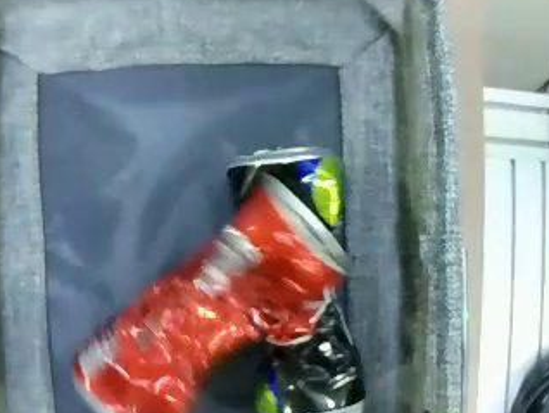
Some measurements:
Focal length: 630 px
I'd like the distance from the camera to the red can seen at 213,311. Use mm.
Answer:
260 mm
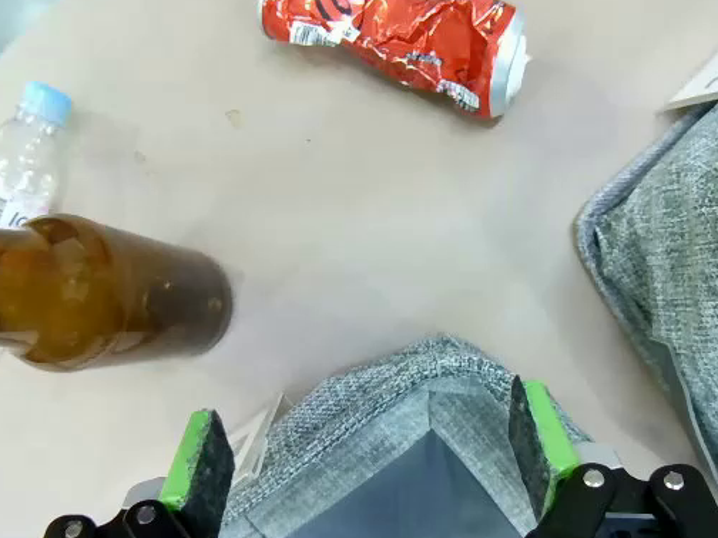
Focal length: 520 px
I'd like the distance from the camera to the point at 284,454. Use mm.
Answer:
181 mm
